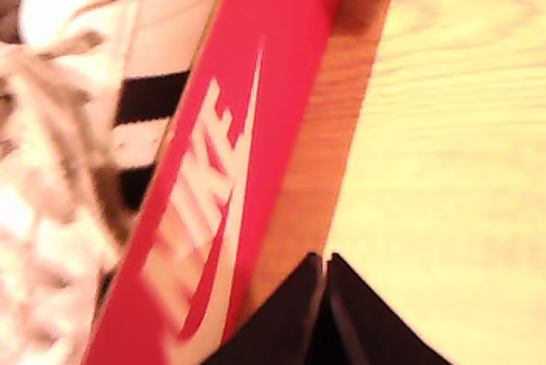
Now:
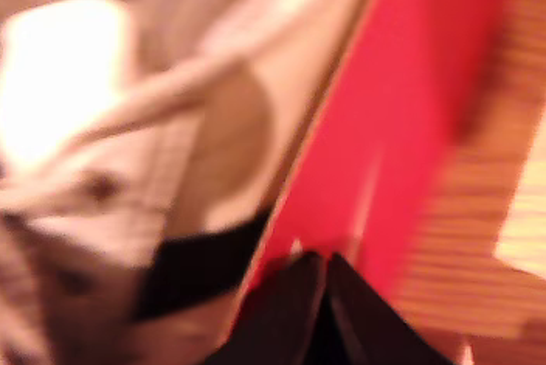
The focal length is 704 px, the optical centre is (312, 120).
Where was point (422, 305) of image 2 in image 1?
[332, 134]
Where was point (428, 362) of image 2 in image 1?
on the gripper
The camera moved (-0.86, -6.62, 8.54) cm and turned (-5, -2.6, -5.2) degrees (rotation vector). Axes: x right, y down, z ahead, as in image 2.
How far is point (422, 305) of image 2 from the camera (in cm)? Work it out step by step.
In image 1: (332, 134)
Lens distortion: small
Without the rotation = (332, 134) rotated by (5, 2.6, 5.2) degrees = (366, 76)
Shift in y = 76 - 305 = -229 px
Pixels from centre = 76 - 120 = -44 px
Depth = (focal length * move down - pixels from centre * move ahead) / shift = (704 * (-6.62) - (-44) * 8.54) / (-229) = (-4660.48 - (-375.76)) / (-229) = -4284.72 / (-229) = 18.7 cm
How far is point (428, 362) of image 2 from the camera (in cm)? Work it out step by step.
In image 1: it moves with the camera, so can't triangulate
Estimated depth ≈ 9.0 cm
